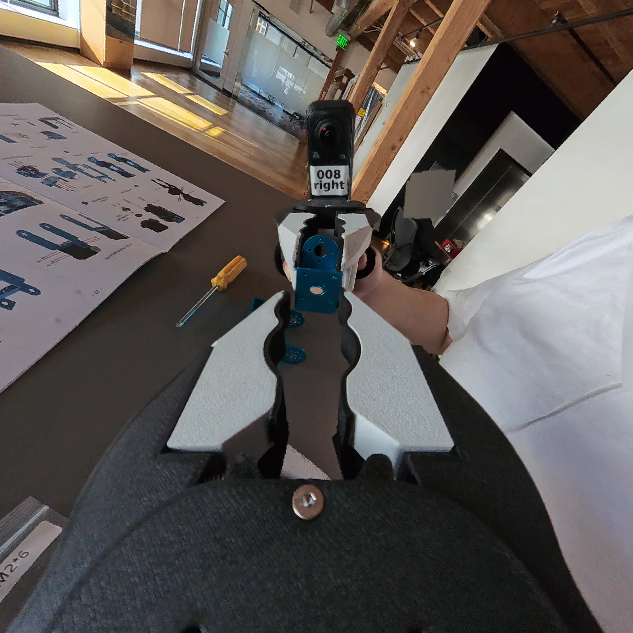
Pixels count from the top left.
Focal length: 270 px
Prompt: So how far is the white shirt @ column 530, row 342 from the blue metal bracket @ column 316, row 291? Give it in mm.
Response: About 246 mm

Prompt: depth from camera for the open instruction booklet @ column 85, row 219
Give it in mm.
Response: About 263 mm

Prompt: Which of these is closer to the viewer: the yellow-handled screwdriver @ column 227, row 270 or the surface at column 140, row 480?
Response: The surface at column 140, row 480

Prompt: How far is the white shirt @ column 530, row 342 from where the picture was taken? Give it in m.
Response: About 0.261 m

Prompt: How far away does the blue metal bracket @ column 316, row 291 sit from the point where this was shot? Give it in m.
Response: About 0.139 m

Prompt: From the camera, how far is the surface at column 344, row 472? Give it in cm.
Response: About 21.4 cm

